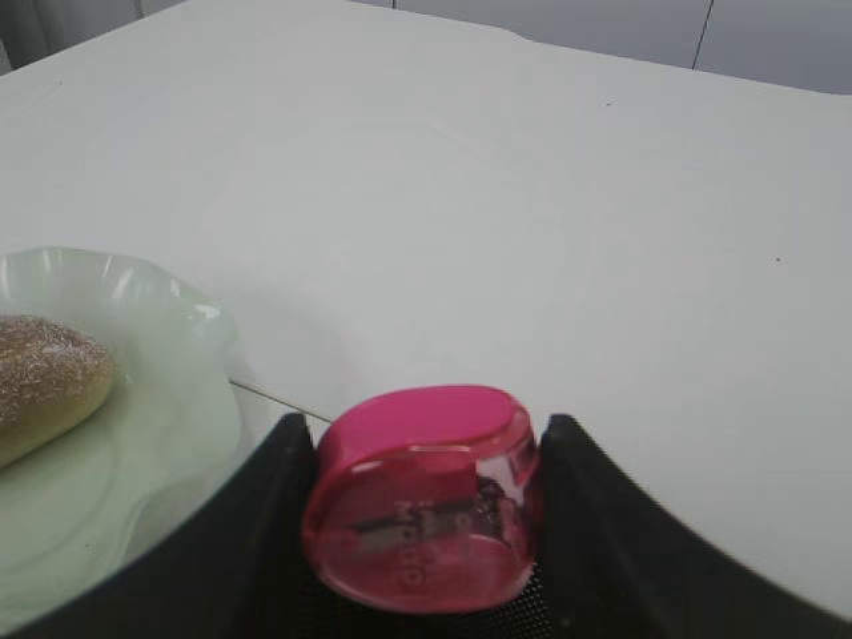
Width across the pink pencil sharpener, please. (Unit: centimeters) 3.6 cm.
